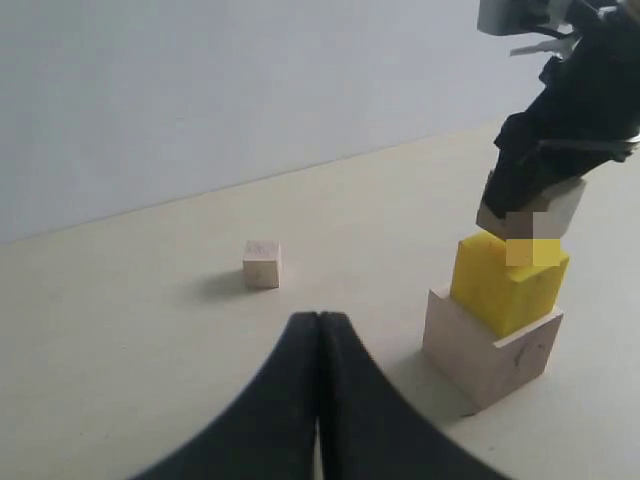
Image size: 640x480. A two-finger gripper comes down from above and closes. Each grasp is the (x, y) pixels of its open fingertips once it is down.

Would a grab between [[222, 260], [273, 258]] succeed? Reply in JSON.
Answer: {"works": false, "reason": "finger_hits_object"}

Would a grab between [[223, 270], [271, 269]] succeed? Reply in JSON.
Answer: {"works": false, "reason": "finger_hits_object"}

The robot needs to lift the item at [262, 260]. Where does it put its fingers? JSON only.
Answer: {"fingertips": [[238, 271], [290, 270]]}

